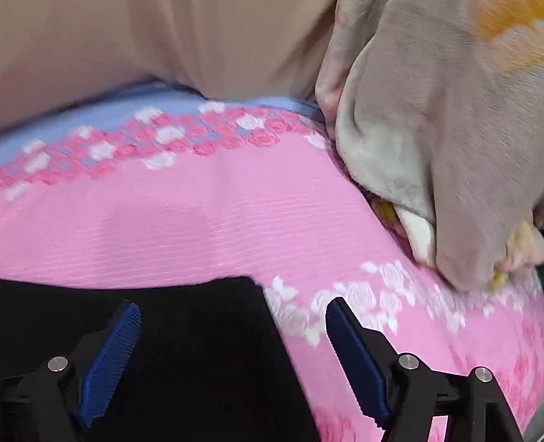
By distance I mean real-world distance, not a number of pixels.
The spot at (429, 94) and the spot at (181, 420) are 34cm apart.
The spot at (177, 345) and the spot at (199, 248) are 8cm apart.
The spot at (76, 8) and the spot at (324, 130) are 37cm apart.
The spot at (181, 420) is at a depth of 13cm.
From the viewpoint of this photo, the spot at (324, 130) is 37cm away.
